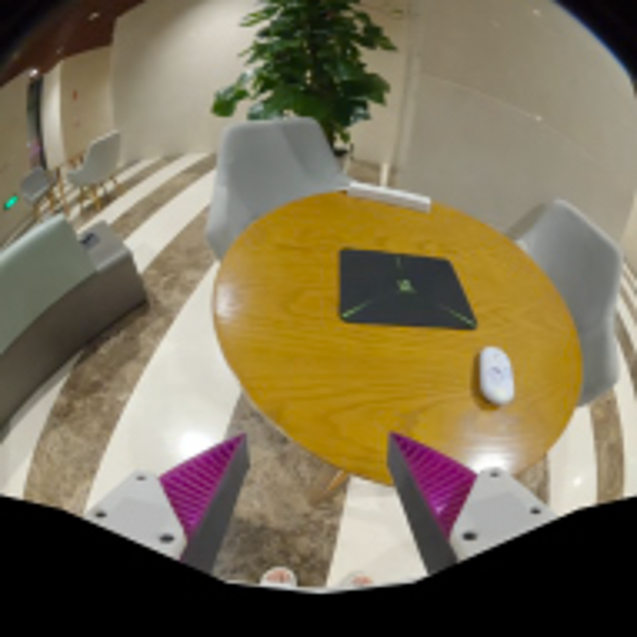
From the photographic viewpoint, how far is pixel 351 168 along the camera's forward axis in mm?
3543

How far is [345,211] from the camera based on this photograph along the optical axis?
0.724m

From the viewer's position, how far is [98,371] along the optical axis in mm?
1169

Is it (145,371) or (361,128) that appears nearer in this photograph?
(145,371)

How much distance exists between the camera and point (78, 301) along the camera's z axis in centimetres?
106.3

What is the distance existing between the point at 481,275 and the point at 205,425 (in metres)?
1.107

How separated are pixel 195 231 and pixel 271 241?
5.881 feet

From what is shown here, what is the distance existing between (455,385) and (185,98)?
4790 millimetres

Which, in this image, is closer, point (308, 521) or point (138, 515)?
point (138, 515)

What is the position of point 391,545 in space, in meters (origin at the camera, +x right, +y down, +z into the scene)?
(0.271, 0.834, 0.805)

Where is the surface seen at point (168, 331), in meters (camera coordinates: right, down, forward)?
(-0.789, 0.064, 1.394)

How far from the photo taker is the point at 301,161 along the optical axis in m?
1.252

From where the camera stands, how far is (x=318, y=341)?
0.432 meters

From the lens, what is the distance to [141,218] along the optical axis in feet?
7.432

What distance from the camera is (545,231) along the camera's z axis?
948mm

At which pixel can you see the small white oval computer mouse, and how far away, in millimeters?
[495, 375], 367 millimeters

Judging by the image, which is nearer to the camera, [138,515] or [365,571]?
[138,515]

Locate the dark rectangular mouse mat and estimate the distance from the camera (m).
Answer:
[401,285], 0.526 m

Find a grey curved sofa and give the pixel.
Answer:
(21, 308)

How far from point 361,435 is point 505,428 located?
0.217 metres
